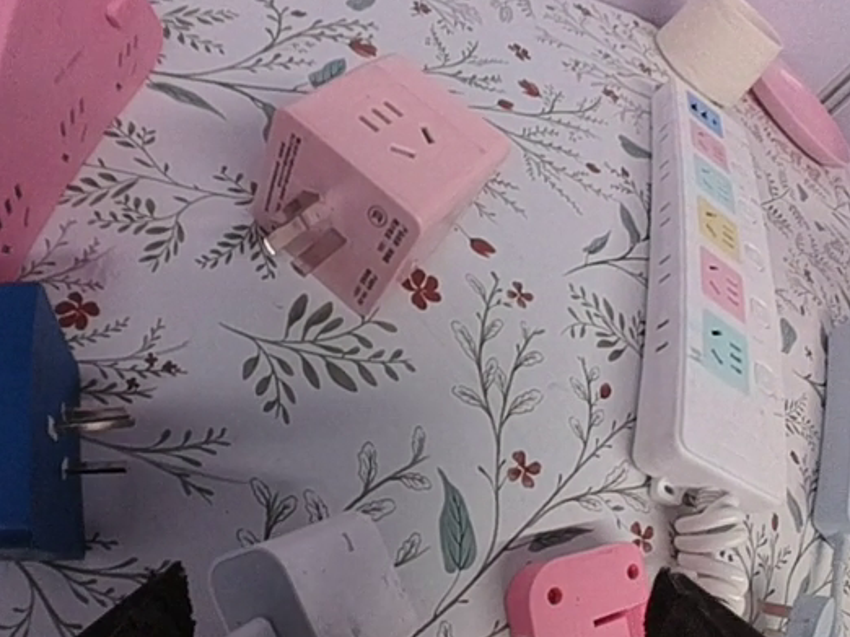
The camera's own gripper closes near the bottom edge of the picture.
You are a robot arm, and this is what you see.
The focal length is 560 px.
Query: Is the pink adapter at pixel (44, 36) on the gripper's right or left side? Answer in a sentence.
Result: Horizontally, the pink adapter at pixel (44, 36) is offset from the gripper to the left.
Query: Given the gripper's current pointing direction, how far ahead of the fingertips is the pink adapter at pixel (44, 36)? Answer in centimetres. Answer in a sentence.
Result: The approach depth from the fingertips to the pink adapter at pixel (44, 36) is about 7.6 cm.
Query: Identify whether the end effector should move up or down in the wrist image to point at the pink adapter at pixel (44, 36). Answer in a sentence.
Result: Per the wrist feed, pointing the jaws at the pink adapter at pixel (44, 36) needs a move up.
